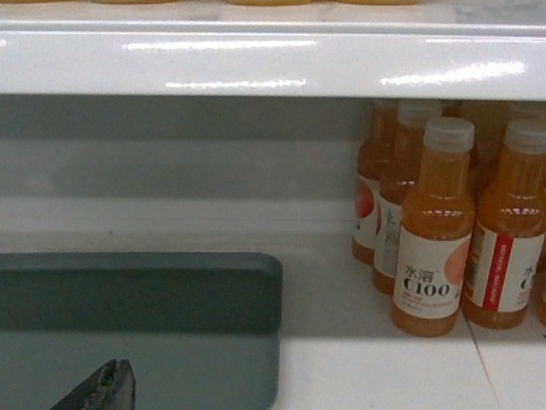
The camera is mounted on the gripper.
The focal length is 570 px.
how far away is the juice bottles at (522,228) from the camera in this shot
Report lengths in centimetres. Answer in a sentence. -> I'd say 48.6 cm.
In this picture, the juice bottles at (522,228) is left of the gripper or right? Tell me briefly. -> Right, that's it.
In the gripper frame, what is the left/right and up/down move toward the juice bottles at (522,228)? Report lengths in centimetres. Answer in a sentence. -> The gripper should go 17.1 cm to the right and 16.1 cm down.
